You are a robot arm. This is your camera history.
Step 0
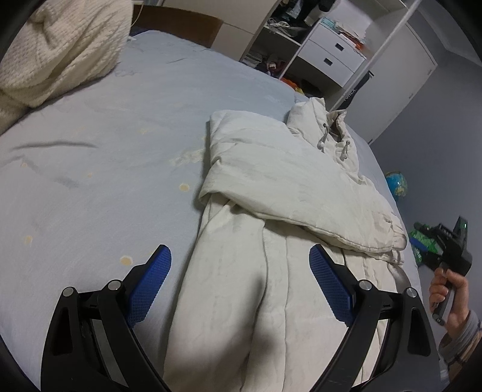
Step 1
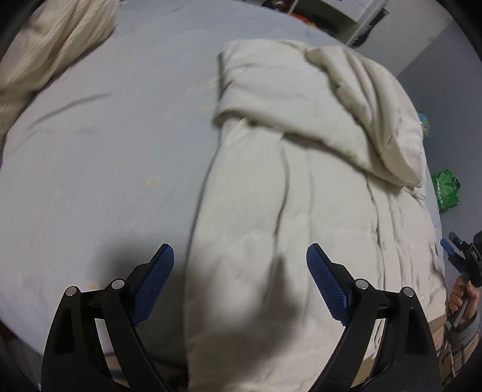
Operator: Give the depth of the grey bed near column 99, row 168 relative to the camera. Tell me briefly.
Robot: Looks like 14.5 cm.
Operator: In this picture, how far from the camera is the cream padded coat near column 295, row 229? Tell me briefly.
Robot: Roughly 13.9 cm.
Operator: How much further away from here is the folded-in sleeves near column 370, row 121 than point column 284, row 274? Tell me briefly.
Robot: Around 7.5 cm deeper.
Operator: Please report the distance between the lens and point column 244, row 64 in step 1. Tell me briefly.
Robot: 20.1 cm, roughly.
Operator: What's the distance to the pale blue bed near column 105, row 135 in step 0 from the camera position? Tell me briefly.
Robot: Roughly 21.7 cm.
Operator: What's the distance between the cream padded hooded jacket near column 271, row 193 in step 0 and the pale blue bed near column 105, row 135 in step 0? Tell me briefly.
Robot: 25.8 cm or so.
